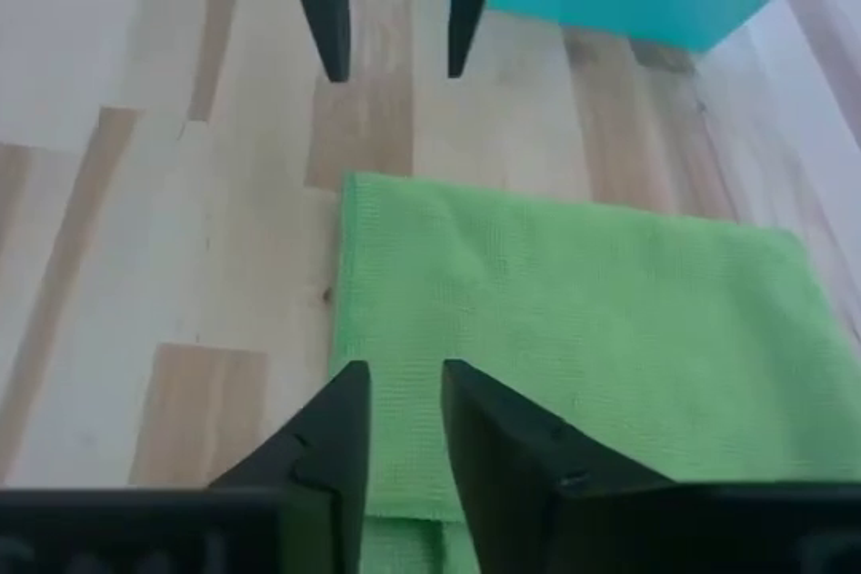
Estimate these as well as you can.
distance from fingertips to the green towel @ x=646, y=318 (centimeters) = 15.3
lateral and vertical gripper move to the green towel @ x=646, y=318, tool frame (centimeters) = 11.1 to the right, then 3.0 down
